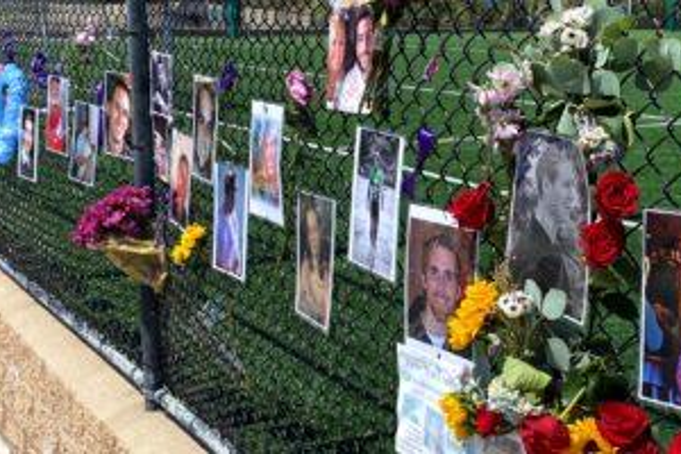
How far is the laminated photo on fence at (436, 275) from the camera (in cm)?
224.4
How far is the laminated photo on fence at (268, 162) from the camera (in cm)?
286.1
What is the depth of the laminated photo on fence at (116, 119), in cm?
373.4
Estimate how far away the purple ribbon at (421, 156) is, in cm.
228.9
